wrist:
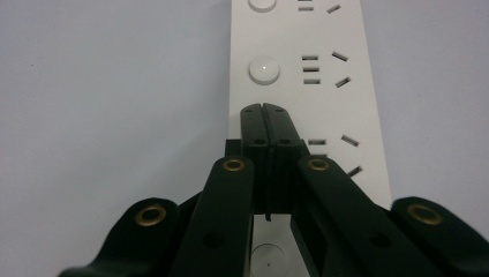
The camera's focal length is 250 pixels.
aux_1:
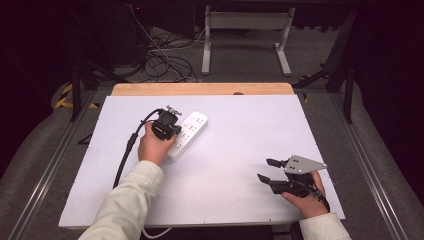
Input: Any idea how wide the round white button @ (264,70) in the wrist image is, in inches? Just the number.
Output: 0.6
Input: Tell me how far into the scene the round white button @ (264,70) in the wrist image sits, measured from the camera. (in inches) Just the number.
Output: 4.8
